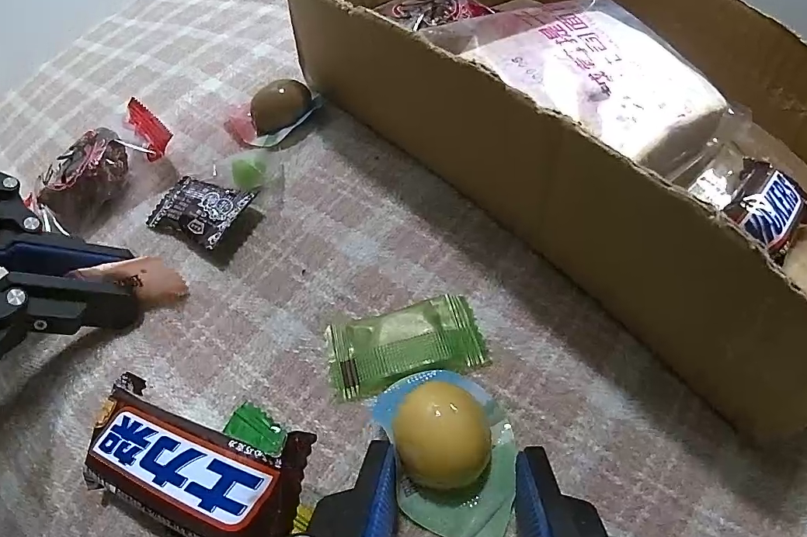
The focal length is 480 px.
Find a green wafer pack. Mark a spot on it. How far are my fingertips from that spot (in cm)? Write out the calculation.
Where the fingertips would meet: pixel (452, 469), depth ≈ 12.9 cm
Green wafer pack: pixel (405, 343), depth ≈ 14.4 cm
Forward = object depth - fingertip depth = 14.4 - 12.9 = 1.5 cm
Right of the fingertips ≈ -1.4 cm
Down from the fingertips ≈ -3.5 cm
Straight-line distance = sqrt(forward^2 + right^2 + down^2) = sqrt(1.5^2 + (-1.4)^2 + (-3.5)^2) = 4.1 cm
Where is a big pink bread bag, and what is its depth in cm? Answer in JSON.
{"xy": [595, 71], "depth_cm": 14.6}
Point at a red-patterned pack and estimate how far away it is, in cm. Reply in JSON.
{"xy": [442, 6], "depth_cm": 17.3}
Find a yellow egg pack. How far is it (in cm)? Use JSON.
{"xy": [442, 435], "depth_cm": 11.4}
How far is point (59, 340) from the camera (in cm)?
14.1
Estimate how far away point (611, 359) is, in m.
0.144
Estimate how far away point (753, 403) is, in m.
0.117
